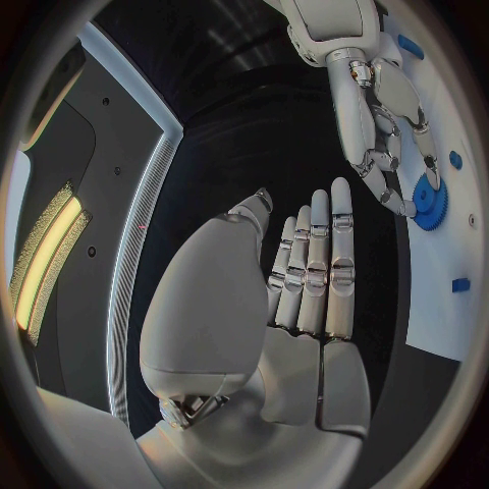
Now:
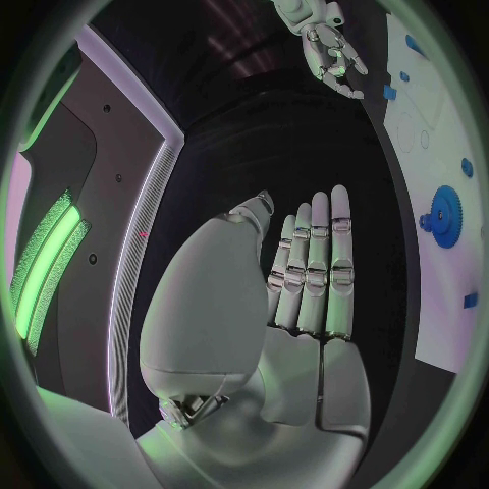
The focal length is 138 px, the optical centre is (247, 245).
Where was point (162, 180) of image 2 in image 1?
[161, 173]
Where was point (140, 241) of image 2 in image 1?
[139, 233]
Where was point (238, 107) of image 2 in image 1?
[238, 100]
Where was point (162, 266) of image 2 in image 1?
[161, 257]
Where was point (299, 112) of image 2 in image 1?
[297, 107]
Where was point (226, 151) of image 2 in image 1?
[225, 144]
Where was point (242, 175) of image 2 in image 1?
[241, 168]
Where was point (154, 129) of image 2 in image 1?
[153, 122]
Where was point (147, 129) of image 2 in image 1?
[146, 122]
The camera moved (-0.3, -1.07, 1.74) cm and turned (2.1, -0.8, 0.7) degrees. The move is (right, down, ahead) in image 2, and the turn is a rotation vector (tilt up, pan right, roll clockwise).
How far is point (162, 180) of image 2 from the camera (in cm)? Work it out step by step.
Match in image 1: (161, 173)
Lens distortion: too large to triangulate
Estimated depth ≈ 142.3 cm
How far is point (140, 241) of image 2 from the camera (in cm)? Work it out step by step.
Match in image 1: (139, 233)
Lens distortion: too large to triangulate
Estimated depth ≈ 124.2 cm
